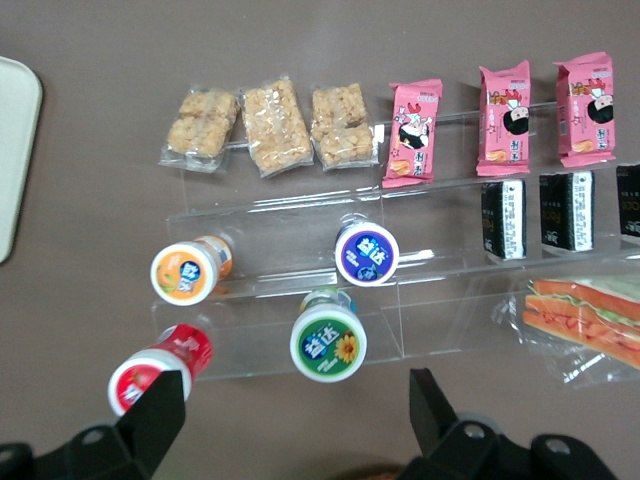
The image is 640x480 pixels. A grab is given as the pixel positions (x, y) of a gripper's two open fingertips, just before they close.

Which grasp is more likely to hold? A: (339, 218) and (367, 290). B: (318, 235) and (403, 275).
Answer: B

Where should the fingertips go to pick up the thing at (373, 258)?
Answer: [[320, 238], [405, 266]]

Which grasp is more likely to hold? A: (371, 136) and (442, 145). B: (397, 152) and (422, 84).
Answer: A

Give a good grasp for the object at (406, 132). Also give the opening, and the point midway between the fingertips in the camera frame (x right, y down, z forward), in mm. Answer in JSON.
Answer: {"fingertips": [[378, 135], [436, 139]], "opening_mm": 69, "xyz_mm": [97, -121, 452]}

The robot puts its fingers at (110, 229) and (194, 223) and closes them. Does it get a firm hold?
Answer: No

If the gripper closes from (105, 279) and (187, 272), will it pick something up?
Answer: No

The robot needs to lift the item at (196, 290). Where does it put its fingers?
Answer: [[174, 233], [214, 306]]

